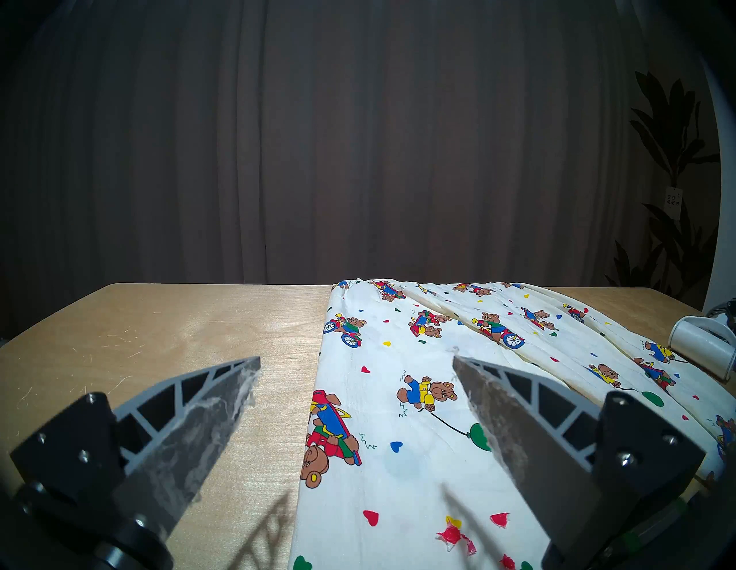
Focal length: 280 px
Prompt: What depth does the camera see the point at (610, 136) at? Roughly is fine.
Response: That's 39 inches.

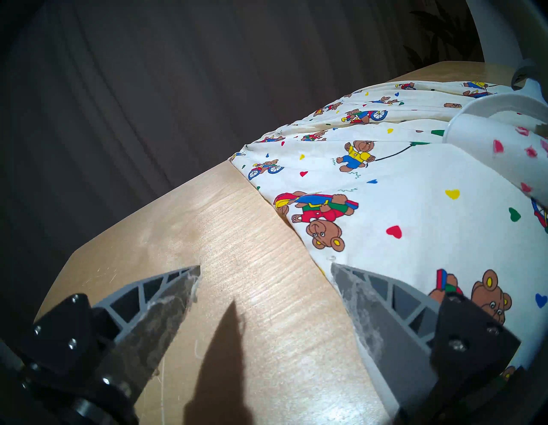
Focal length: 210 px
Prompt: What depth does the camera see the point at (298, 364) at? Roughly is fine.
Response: That's 4 inches.

